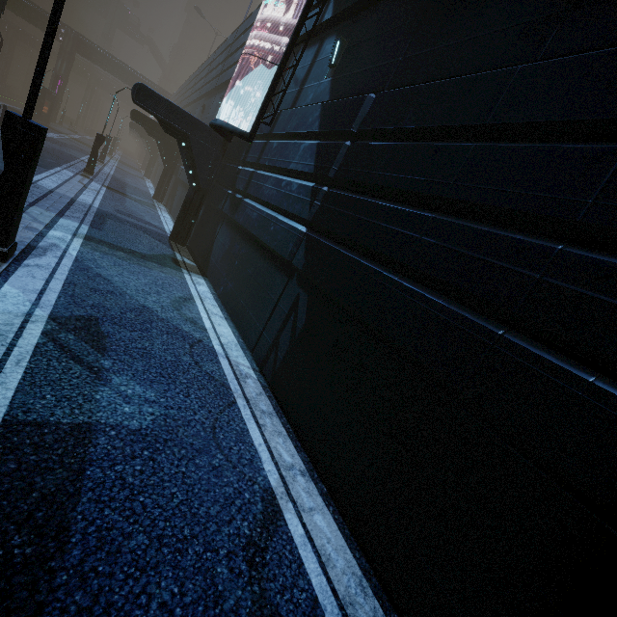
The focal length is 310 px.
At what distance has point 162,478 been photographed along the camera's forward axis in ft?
10.9

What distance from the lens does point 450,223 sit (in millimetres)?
3752

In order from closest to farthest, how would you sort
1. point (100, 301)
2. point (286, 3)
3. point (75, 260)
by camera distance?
point (100, 301), point (75, 260), point (286, 3)

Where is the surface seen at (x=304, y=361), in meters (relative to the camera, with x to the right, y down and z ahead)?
(-0.08, 0.94, 5.54)

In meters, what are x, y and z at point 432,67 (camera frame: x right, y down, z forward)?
(2.03, -3.96, 5.05)

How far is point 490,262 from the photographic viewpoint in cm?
326

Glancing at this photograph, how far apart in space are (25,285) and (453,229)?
6.82 metres

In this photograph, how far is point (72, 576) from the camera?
2287mm

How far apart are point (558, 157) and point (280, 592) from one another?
4.94 metres

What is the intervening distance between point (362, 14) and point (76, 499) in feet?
34.3

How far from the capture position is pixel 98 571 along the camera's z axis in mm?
2389

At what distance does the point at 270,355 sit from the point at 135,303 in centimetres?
316

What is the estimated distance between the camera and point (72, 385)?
3883mm

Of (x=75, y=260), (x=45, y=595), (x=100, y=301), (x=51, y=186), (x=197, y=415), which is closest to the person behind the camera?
(x=45, y=595)

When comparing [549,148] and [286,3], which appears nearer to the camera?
[549,148]

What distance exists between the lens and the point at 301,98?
8.88m

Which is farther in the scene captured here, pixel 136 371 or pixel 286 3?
pixel 286 3

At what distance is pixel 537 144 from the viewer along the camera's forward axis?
3256mm

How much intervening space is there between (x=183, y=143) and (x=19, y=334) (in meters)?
10.7

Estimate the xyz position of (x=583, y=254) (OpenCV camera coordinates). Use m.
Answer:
(2.38, -0.47, 2.67)

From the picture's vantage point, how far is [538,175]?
3123mm

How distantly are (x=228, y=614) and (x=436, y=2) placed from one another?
29.2 feet
